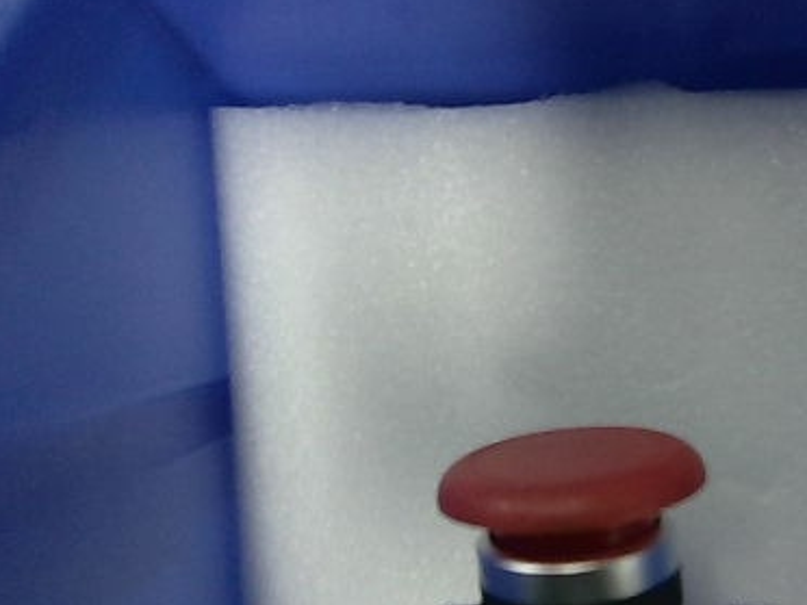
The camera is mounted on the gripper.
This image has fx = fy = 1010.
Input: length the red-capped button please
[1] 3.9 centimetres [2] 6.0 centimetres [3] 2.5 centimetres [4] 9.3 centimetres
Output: [1] 3.9 centimetres
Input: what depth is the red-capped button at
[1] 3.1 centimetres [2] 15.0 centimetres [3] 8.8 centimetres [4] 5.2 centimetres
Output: [2] 15.0 centimetres
